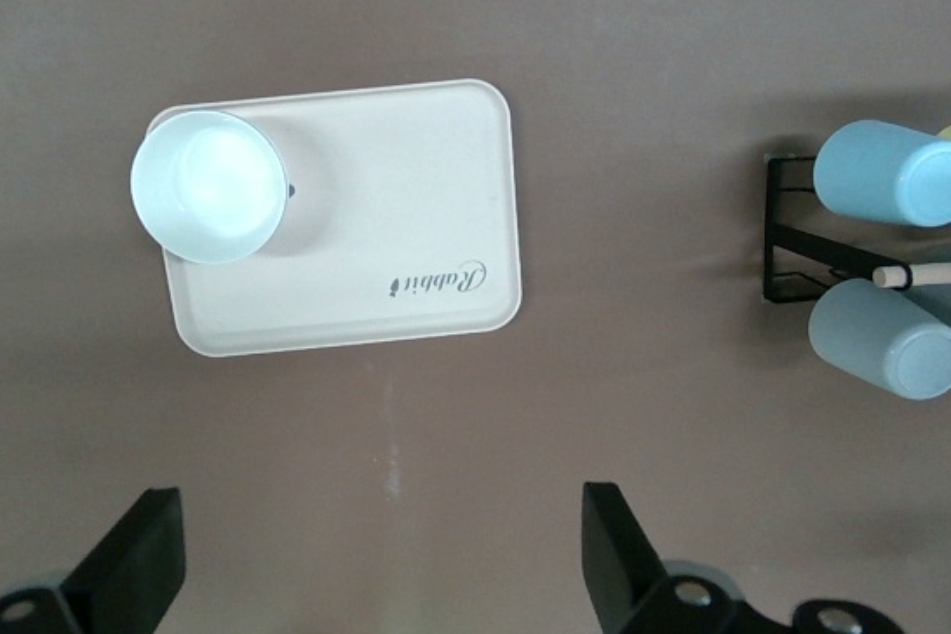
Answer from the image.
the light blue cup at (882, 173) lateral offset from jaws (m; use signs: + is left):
-0.319
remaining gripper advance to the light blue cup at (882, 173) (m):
0.302
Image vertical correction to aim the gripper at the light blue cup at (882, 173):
up
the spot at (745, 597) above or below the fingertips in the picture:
below
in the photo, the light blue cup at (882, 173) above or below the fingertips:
above
